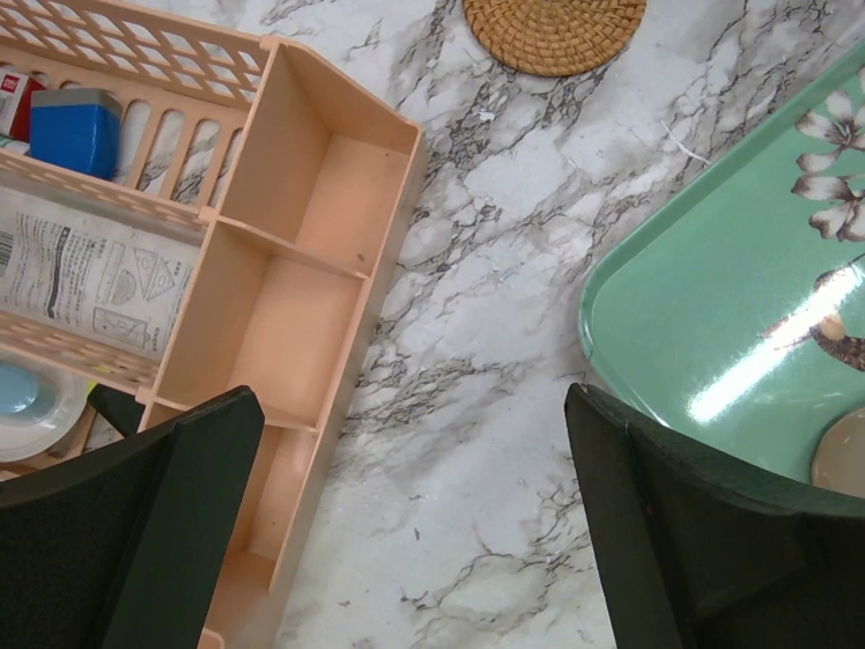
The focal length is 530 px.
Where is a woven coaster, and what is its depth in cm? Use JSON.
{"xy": [538, 37], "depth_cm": 30.7}
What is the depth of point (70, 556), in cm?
7.2
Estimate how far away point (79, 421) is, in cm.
29.9
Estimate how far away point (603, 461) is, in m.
0.119
